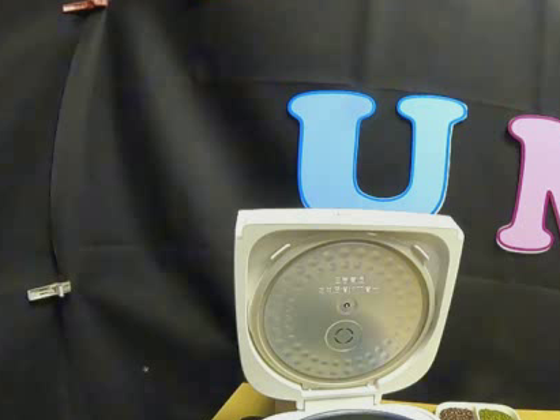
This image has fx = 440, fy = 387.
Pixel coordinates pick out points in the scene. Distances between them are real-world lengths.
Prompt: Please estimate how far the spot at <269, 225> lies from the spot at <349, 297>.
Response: About 12.7 cm.

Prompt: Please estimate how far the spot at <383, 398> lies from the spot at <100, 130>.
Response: About 88.1 cm.

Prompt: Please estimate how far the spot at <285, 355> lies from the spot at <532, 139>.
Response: About 63.0 cm.

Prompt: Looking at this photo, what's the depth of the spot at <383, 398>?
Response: About 77.5 cm.

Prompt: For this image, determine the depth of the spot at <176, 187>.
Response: About 87.1 cm.

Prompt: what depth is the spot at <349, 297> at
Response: About 45.2 cm.

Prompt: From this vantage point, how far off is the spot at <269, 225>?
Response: About 41.8 cm.

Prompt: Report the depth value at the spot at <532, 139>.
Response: About 71.7 cm.

